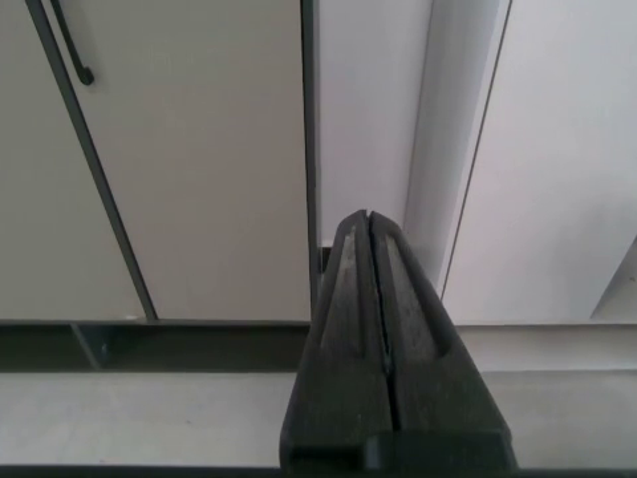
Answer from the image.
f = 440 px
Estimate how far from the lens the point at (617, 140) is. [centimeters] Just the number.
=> 47.2
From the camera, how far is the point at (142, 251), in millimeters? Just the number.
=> 568
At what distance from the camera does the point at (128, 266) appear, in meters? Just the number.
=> 0.584
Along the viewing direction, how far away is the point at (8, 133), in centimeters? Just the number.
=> 46.6
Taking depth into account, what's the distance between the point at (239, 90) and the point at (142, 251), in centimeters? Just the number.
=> 26.1
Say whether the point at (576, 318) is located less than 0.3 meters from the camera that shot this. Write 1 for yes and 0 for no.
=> 0
